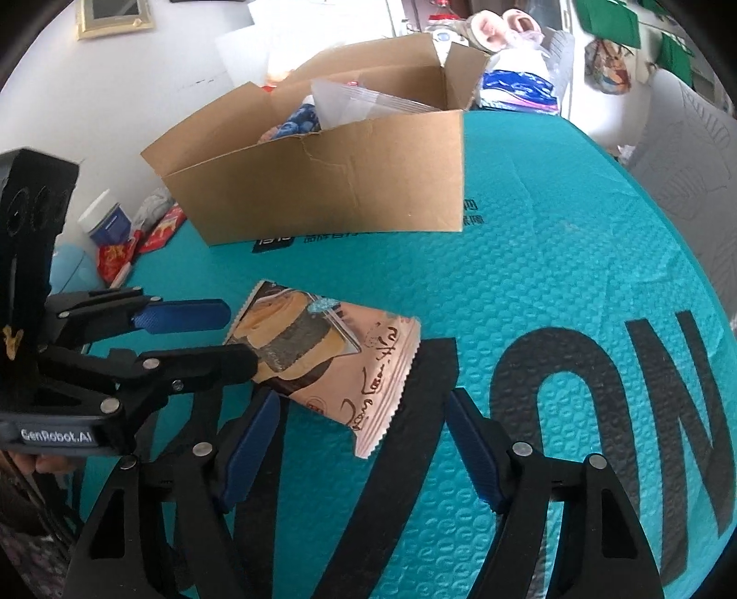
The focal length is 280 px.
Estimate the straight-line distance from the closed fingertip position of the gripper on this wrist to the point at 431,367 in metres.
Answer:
0.034

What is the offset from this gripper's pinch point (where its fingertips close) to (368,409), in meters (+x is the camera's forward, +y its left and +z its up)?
(-0.024, -0.001, 0.000)

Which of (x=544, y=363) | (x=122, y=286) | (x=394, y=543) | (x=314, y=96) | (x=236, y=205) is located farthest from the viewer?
(x=122, y=286)

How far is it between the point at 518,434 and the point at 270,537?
0.406ft

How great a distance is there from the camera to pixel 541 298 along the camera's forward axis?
0.140m

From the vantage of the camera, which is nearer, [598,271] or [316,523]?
[316,523]

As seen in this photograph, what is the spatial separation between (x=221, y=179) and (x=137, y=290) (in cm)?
9.6

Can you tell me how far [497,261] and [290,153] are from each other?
141 millimetres

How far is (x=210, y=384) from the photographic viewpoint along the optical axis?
0.102m

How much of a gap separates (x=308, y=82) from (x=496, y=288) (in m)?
0.349

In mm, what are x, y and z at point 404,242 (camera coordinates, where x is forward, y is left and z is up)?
(186, -28, 49)

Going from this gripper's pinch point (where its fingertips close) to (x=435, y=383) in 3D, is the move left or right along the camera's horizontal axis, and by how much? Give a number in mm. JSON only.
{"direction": "right", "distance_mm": 33}

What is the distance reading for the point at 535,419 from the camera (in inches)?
4.17

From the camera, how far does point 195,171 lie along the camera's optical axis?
0.528 ft

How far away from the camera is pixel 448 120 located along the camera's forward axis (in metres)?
0.117

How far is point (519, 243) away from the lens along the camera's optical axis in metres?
0.166

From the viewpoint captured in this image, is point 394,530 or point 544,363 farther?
point 544,363

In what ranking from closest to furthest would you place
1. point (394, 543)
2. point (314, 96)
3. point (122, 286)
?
1. point (394, 543)
2. point (314, 96)
3. point (122, 286)

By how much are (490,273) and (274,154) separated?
0.148 metres

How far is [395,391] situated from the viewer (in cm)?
11.3

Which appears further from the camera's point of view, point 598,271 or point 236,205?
point 236,205

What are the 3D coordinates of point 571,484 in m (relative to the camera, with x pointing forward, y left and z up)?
(0.054, -0.060, -0.049)

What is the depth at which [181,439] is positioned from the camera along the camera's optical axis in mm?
135

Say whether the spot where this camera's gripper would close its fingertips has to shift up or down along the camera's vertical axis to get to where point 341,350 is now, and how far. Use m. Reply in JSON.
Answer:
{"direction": "up", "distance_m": 0.021}

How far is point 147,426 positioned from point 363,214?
8.41 inches

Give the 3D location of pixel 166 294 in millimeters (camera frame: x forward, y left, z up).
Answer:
(220, 183, 19)

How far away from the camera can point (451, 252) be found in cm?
17.3
